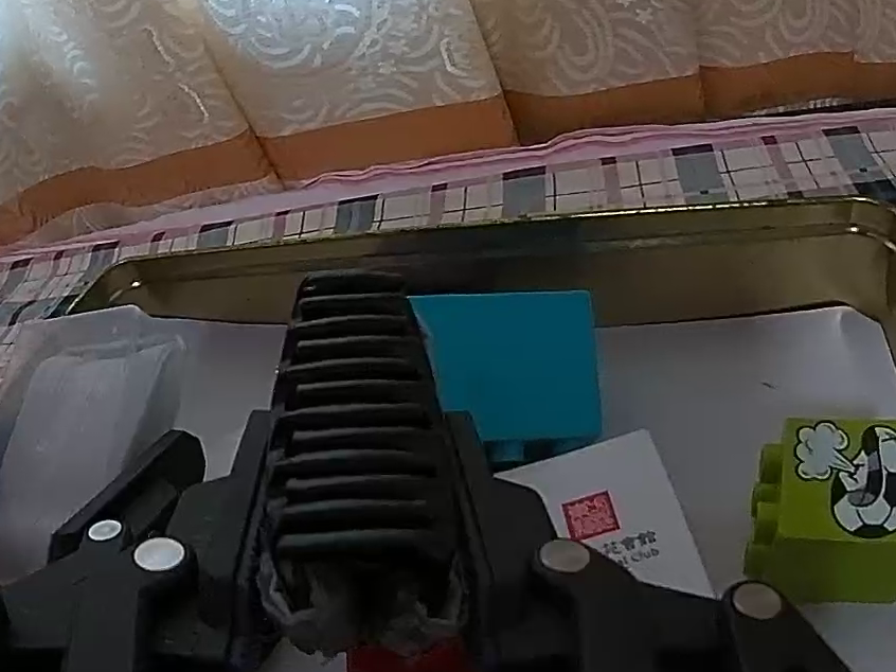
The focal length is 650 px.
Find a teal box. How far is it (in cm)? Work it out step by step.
Position in the image: (508, 357)
Endpoints: (500, 293), (515, 463)
Span in the image = sqrt((515 - 500)**2 + (463 - 293)**2) = 171 px
Actual span ~ 4.3 cm
Distance = focal length * actual span / span in the image = 650 * 4.3 / 171 = 16.3 cm
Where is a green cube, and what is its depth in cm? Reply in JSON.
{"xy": [844, 496], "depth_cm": 9.9}
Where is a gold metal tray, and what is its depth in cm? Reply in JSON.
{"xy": [738, 257], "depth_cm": 17.2}
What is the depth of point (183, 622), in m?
0.069
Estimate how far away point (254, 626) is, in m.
0.073
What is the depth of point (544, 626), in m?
0.068
